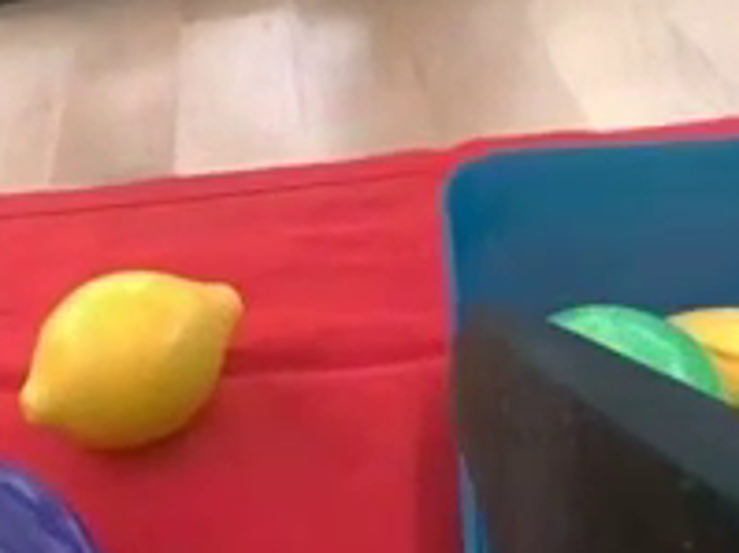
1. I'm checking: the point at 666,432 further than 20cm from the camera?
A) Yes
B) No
B
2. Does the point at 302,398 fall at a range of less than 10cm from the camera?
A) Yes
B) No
B
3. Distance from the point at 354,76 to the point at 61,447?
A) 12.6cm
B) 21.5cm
B
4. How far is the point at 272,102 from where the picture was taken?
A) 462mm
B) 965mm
A
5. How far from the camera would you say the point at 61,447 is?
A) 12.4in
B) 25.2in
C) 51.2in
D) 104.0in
A
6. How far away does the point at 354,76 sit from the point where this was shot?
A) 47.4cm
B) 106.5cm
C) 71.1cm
A
